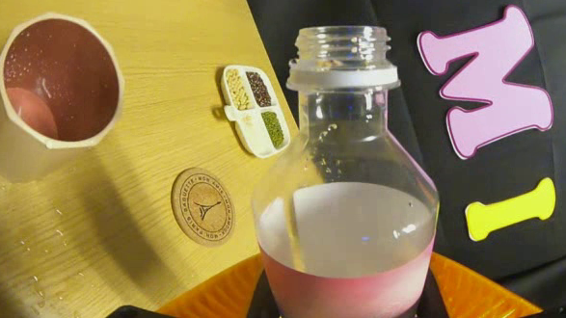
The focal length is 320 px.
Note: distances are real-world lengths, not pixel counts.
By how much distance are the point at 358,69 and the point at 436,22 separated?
0.694m

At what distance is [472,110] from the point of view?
64.7 cm

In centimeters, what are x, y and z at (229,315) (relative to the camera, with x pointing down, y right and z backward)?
(6.3, -2.2, -9.8)

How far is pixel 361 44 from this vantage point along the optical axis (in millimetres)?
78

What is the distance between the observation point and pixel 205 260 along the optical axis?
291 millimetres

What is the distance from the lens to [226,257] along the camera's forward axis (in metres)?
0.314

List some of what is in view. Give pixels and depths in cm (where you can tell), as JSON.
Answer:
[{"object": "cream cup", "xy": [53, 93]}, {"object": "round cork coaster", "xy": [203, 207], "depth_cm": 31.7}, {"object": "clear glass bottle", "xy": [346, 200]}]

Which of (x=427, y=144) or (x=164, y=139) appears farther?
(x=427, y=144)

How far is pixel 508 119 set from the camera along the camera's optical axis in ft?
2.056

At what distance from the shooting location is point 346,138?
0.290 ft

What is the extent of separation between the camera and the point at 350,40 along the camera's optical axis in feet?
0.254

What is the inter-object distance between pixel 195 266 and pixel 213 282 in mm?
175

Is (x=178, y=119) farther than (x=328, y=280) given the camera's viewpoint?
Yes

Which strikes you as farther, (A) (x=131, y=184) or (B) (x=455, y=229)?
(B) (x=455, y=229)

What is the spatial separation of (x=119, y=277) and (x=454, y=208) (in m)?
0.807

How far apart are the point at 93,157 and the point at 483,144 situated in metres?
0.787

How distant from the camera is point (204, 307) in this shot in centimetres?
10.2

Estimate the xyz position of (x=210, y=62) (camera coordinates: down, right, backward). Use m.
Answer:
(-0.167, -0.119, -0.465)
